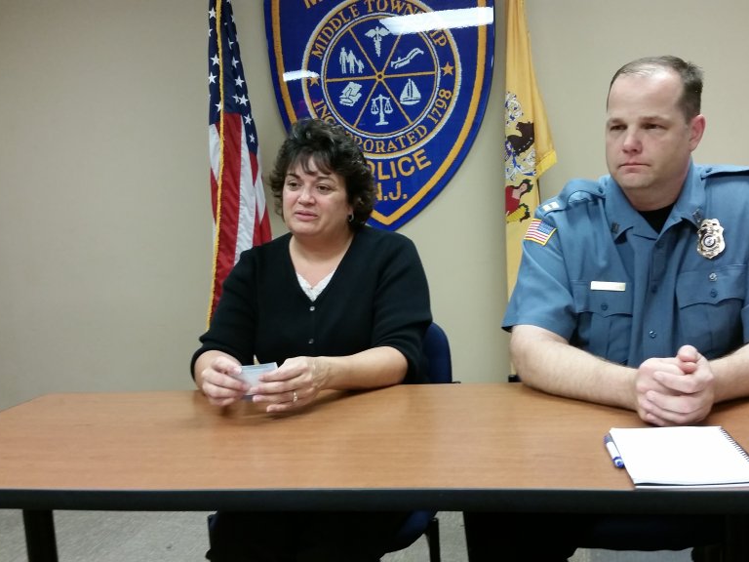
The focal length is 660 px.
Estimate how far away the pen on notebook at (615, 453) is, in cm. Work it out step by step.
Opposite edges: (606, 435), (622, 469)
Actual size ≈ 5.5 cm
Size in pixels = √((622 - 606)² + (469 - 435)²) = 38 px
Depth = focal length × actual size / size in pixels = 660 × 5.5 / 38 = 95.5 cm
